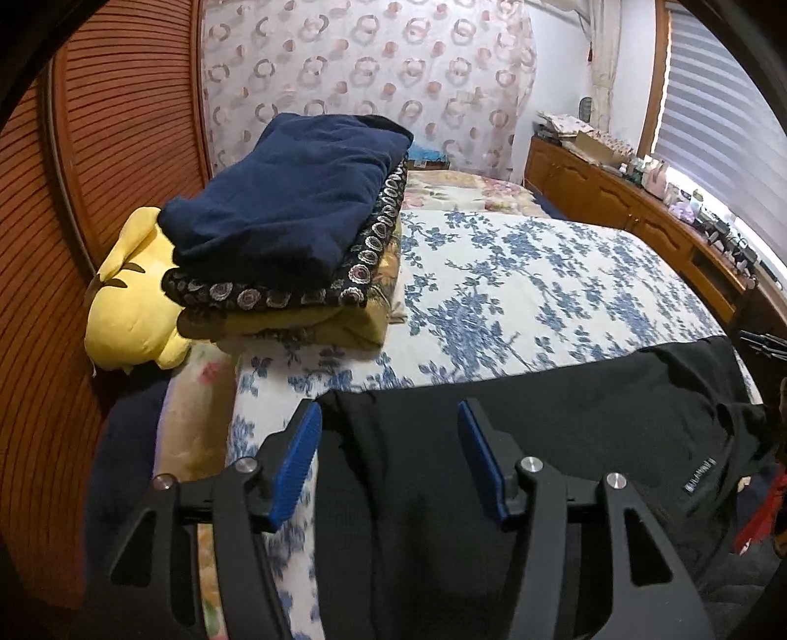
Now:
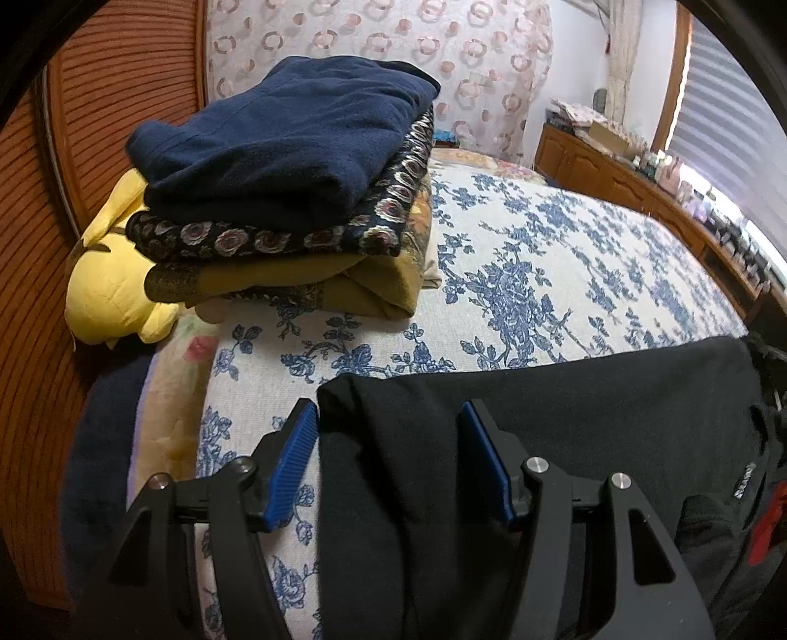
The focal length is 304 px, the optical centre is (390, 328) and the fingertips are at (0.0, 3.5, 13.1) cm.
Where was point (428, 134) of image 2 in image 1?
[400, 187]
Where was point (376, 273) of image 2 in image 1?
[353, 317]
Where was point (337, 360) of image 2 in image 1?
[328, 381]
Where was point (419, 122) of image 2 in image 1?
[393, 176]
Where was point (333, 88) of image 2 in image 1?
[317, 156]
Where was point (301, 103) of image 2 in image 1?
[293, 172]
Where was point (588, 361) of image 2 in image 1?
[529, 375]
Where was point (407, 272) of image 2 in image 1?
[375, 316]
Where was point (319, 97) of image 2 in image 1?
[307, 166]
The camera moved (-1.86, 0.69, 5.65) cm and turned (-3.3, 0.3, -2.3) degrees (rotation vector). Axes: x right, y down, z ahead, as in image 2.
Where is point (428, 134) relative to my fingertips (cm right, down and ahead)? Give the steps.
Match in image 1: (400, 187)
Lens distortion: too large to triangulate
Estimated depth ~ 21.1 cm
Right of the camera ~ 3.1 cm
Down from the camera ~ -15.9 cm
Offset = (right, down, depth) - fingertips = (3.1, -15.9, 21.1) - (0.0, 3.5, 13.1) = (3.1, -19.4, 8.0) cm
Between the fingers? no
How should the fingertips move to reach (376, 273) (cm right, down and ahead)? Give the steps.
Match in image 1: (353, 317)
Lens distortion: small
Without the rotation = (353, 317) rotated by (3.3, -0.3, 2.3) degrees = (352, 298)
Shift in y = 298 - 273 = 25 px
Pixels from centre = 298 - 328 = -30 px
Depth = (focal length * move down - pixels from centre * move ahead) / shift = (304 * 0.69 - (-30) * 5.65) / 25 = (209.76 - (-169.5)) / 25 = 379.26 / 25 = 15.2 cm
Right of the camera = (x - centre x) * depth / focal length = (376 - 390) * 15.2 / 304 = -0.7 cm
Down from the camera = (y - centre y) * depth / focal length = (273 - 328) * 15.2 / 304 = -2.8 cm
Offset = (right, down, depth) - fingertips = (-0.7, -2.8, 15.2) - (0.0, 3.5, 13.1) = (-0.7, -6.3, 2.1) cm
Between the fingers? no
